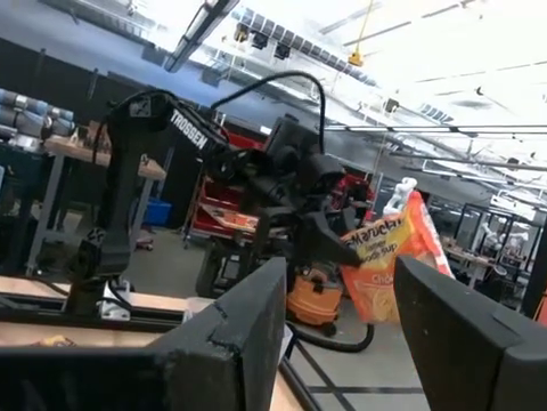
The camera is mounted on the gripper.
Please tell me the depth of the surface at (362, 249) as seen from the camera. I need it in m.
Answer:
Approximately 0.409 metres
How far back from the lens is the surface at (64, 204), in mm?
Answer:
Approximately 2795 millimetres
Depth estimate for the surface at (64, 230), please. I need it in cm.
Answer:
Approximately 279.0 centimetres
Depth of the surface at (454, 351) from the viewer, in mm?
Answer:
Approximately 69 millimetres
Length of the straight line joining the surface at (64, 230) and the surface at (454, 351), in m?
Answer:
Approximately 3.131 metres
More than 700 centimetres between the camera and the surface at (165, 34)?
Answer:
No
